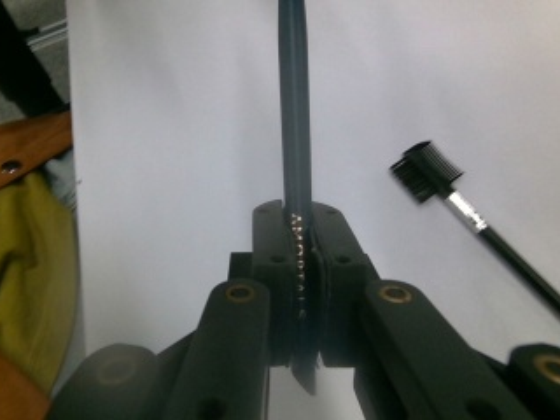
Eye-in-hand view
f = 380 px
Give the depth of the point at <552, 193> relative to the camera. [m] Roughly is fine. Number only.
0.17
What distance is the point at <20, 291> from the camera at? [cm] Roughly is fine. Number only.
24
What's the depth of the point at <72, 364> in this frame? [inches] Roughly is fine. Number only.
9
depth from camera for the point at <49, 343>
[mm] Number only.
232
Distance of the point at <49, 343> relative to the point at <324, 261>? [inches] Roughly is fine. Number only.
9
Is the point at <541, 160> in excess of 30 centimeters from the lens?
No
